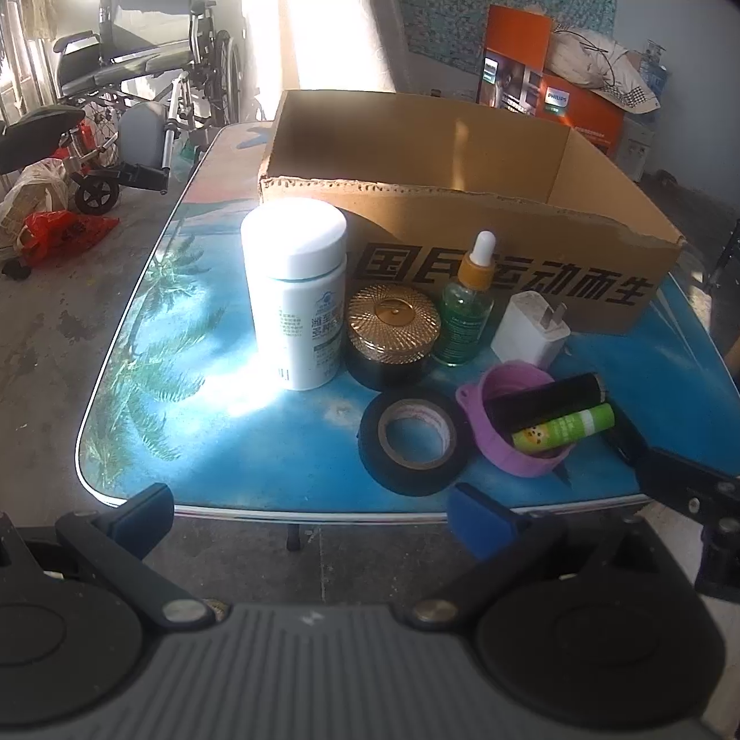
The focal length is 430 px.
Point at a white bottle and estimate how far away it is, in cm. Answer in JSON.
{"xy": [292, 240], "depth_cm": 19.0}
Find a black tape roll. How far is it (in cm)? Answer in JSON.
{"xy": [397, 473], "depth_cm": 22.5}
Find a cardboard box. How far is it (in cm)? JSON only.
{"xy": [419, 173], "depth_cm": 40.8}
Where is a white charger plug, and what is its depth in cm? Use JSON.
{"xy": [533, 332], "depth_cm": 24.6}
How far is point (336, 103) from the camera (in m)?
0.350
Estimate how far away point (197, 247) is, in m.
0.364
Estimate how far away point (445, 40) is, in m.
1.397
